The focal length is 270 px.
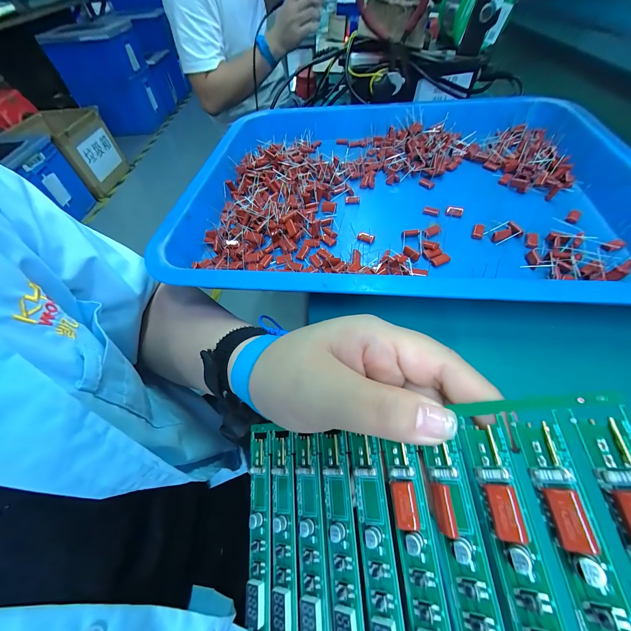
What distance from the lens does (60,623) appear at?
12.2 cm

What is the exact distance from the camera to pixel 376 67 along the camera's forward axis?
1.217ft

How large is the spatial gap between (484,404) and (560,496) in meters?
0.03

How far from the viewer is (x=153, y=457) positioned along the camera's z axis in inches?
6.18

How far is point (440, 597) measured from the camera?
0.320ft

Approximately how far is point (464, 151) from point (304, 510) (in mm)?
399

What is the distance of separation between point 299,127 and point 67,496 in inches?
16.99

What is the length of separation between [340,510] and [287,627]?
0.06 meters

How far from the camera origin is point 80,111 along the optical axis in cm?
179.1

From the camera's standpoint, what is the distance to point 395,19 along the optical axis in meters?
0.34

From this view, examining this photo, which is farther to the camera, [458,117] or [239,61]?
[239,61]

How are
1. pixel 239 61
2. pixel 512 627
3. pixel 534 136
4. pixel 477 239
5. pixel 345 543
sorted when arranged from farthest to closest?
pixel 239 61 > pixel 534 136 > pixel 477 239 > pixel 345 543 > pixel 512 627

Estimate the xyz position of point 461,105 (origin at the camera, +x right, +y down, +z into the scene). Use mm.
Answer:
(189, -271, 352)

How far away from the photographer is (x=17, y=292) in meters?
0.14

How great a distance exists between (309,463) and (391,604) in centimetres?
5.9

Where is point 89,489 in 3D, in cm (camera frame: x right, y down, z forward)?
(-11.4, 8.8, 13.8)

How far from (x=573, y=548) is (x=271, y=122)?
18.43 inches

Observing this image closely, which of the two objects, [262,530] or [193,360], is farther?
[193,360]

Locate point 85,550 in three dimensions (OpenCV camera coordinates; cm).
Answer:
(-11.8, 12.0, 13.9)

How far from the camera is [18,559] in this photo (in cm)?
12.0

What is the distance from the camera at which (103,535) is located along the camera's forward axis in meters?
0.15

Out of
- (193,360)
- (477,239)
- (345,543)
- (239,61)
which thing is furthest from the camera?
(239,61)

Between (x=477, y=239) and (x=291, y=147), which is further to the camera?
(x=291, y=147)
